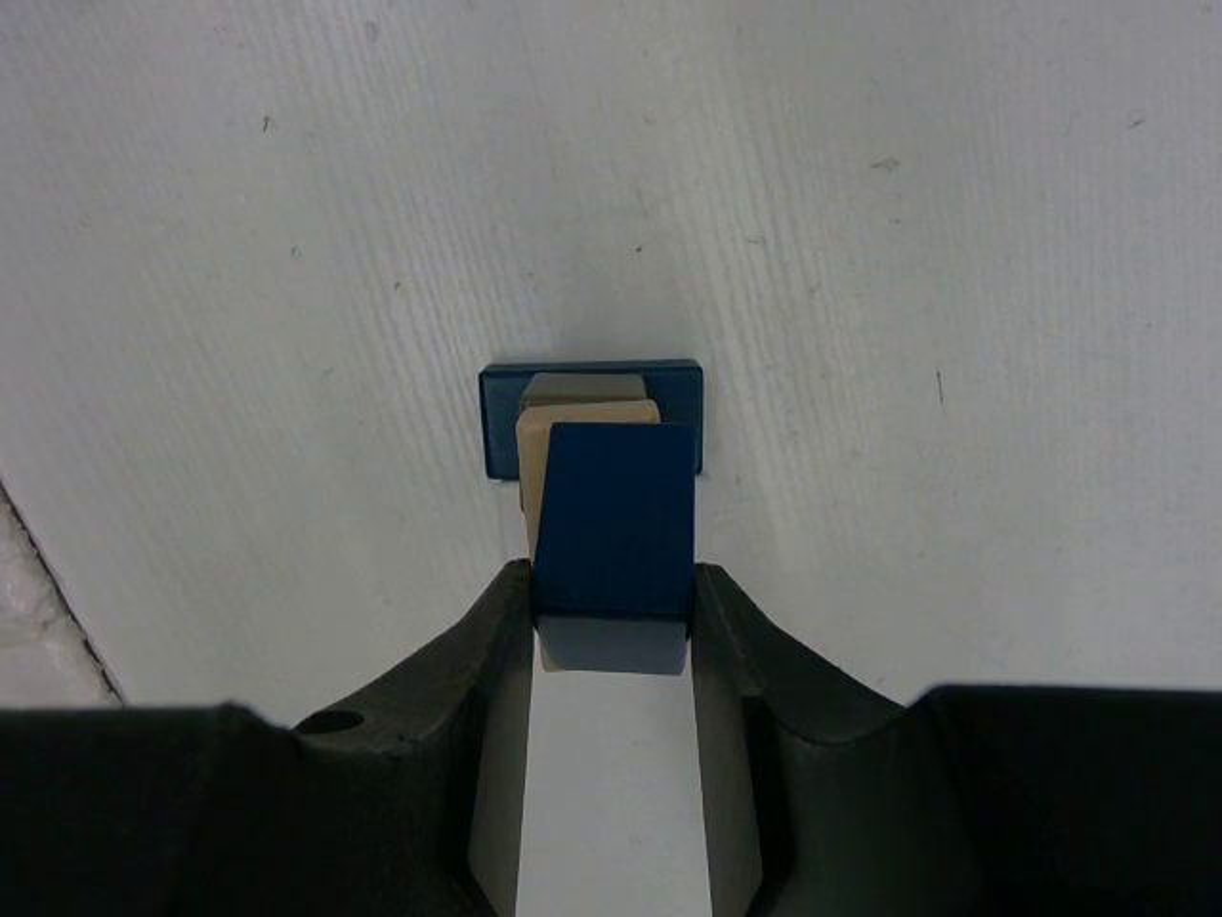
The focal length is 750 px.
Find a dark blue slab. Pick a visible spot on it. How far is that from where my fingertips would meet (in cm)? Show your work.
Where the fingertips would meet: at (619, 561), depth: about 14.9 cm
Dark blue slab: at (617, 520), depth: about 14.3 cm
Ahead = object depth - fingertip depth = 14.3 - 14.9 = -0.6 cm
Right of the fingertips: about 0.0 cm
Down from the fingertips: about -0.8 cm
Total distance = sqrt(ahead^2 + right^2 + down^2) = sqrt((-0.6)^2 + 0.0^2 + (-0.8)^2) = 1.0 cm
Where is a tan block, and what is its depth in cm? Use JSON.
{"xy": [537, 421], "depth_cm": 15.8}
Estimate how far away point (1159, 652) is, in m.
0.23
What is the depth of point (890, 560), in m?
0.23
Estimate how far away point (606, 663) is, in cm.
15.8
